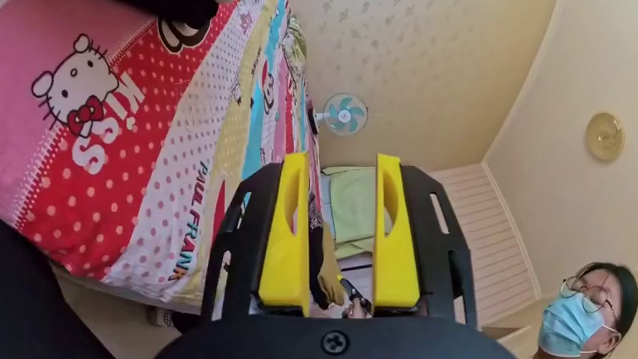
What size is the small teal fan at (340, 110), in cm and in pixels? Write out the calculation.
Real span ≈ 40.6 cm
Endpoints: (328, 100), (362, 129)
Apparent span = sqrt((362 - 328)^2 + (129 - 100)^2) = 45 px
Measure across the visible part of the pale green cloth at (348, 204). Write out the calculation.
Real span ≈ 117.0 cm
Endpoints: (348, 166), (348, 257)
Apparent span = 257 - 166 = 91 px
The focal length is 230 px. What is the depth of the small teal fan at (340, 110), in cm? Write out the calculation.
Depth = focal length * real span / apparent span = 230 * 40.6 / 45 = 207.5 cm
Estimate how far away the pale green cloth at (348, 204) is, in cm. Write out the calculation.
Depth = focal length * real span / apparent span = 230 * 117.0 / 91 = 295.7 cm
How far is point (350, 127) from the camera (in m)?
2.129
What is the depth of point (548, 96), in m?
2.009
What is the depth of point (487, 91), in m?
2.459
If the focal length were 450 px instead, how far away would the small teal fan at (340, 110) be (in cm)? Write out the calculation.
Depth = focal length * real span / apparent span = 450 * 40.6 / 45 = 406.0 cm
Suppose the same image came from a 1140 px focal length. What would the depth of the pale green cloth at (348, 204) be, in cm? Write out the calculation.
Depth = focal length * real span / apparent span = 1140 * 117.0 / 91 = 1465.7 cm
